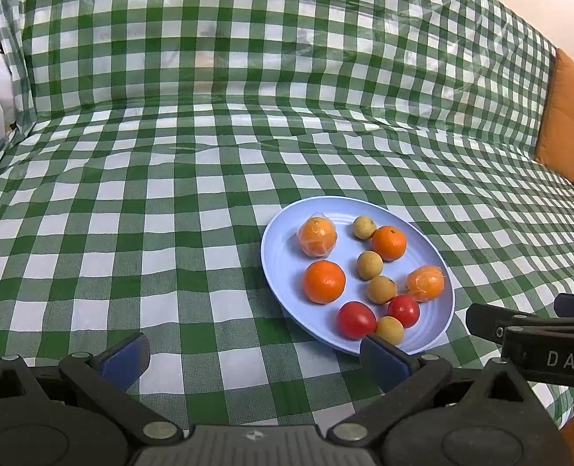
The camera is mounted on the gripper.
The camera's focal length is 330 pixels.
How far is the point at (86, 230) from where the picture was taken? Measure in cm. 29.6cm
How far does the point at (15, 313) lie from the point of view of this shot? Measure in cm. 20.2cm
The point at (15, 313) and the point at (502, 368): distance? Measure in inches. 12.9in
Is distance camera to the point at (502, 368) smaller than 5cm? No
